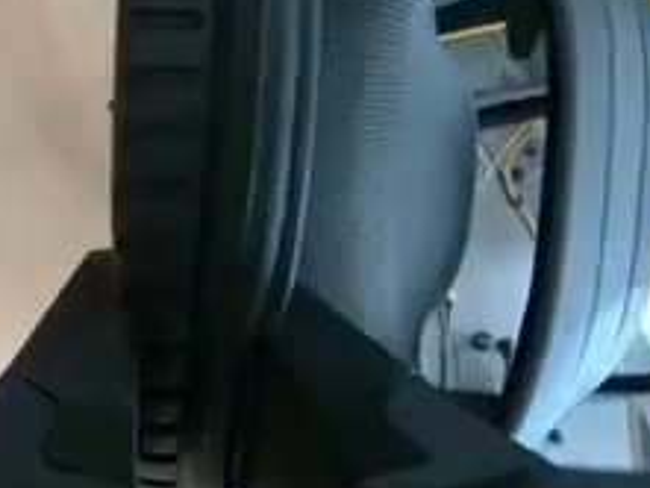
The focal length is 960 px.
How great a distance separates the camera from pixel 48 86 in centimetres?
24.4

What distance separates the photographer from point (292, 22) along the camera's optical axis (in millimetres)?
89

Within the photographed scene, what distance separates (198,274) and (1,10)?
6.58 inches

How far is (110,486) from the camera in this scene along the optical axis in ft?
0.199

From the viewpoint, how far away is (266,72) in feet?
0.289

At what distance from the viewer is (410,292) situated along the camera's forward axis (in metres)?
0.123

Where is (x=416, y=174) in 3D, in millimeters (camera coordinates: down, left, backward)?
(-9, -10, -121)

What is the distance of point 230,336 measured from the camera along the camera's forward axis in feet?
0.295

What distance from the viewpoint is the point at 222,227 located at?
0.088 m

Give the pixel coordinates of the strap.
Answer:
(601,136)

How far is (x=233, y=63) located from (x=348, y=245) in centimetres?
2.9

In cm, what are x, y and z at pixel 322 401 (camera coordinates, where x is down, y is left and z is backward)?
(1.2, 0.1, -7.7)

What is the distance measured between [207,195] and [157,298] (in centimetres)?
1.1

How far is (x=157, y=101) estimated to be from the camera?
8.8 cm
